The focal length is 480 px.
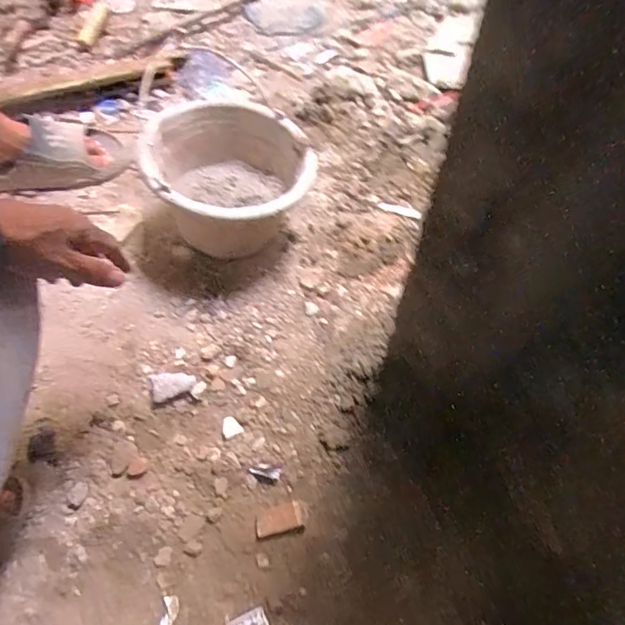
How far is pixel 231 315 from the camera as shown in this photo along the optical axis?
732 millimetres

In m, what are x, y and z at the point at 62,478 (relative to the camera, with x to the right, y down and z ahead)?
(-0.318, 0.211, 0.612)

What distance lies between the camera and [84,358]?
0.69m

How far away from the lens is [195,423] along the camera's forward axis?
25.48 inches

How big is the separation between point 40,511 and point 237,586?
26.2 cm

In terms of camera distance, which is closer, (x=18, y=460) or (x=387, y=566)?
(x=387, y=566)

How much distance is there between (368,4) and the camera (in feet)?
4.23

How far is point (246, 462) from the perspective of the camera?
61.6 centimetres

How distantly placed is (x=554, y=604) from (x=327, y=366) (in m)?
0.38

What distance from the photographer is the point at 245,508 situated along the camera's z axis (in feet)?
1.93

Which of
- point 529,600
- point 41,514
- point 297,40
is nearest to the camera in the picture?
point 529,600

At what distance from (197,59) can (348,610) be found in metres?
1.02

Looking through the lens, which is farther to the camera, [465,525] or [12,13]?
[12,13]

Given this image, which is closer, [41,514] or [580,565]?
[580,565]

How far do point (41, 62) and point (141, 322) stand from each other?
77.2 centimetres

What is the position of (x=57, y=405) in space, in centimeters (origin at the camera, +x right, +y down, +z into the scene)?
(-35.0, 12.8, 66.2)

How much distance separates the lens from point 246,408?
2.140 ft

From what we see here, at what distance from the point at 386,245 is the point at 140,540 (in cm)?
55.3

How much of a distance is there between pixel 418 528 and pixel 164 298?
481 millimetres

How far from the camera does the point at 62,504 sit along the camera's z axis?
59.8 cm

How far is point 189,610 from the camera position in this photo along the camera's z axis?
53.9 centimetres

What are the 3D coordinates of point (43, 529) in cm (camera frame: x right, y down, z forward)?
(-32.7, 26.3, 58.5)

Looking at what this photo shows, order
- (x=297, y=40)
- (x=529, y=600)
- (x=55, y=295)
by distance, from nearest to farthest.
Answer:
(x=529, y=600) < (x=55, y=295) < (x=297, y=40)
